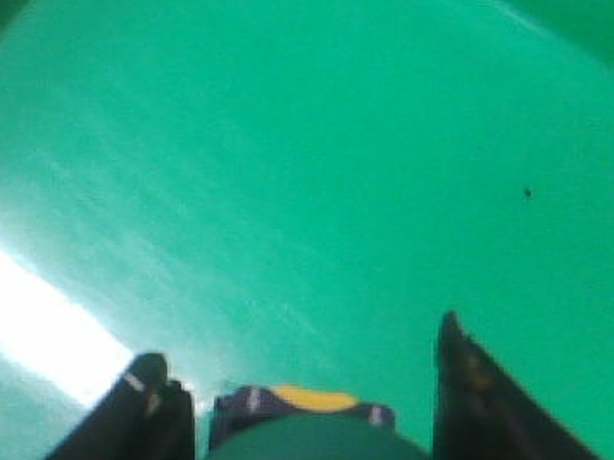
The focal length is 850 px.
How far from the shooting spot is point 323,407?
125mm

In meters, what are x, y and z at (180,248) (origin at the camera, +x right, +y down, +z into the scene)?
(-0.033, 0.005, 0.222)

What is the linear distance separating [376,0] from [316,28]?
0.068 feet

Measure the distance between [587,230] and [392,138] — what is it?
0.194 ft

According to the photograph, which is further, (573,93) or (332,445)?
(573,93)

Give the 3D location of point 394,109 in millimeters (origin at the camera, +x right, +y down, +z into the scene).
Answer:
(25, -34, 239)

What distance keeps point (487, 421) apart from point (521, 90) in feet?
0.559

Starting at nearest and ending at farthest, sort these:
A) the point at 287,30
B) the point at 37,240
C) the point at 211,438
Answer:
the point at 211,438, the point at 37,240, the point at 287,30

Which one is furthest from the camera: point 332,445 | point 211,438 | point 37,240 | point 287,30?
point 287,30

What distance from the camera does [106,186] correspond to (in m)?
0.223

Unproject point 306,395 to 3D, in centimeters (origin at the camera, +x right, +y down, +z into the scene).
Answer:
(0.0, 2.6, 13.3)

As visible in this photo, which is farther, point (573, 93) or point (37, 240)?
point (573, 93)

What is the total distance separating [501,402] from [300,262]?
132mm

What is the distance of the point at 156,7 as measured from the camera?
0.779 feet

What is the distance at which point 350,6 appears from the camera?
246 mm

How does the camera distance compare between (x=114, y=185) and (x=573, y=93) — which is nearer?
(x=114, y=185)

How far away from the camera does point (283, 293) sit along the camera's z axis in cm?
22.2

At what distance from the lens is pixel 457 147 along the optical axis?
23.9cm

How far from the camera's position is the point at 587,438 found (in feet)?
0.729

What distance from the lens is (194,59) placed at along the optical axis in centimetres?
23.5

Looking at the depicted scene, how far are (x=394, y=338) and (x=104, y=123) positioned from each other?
9.6 centimetres

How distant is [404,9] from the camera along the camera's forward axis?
0.248m
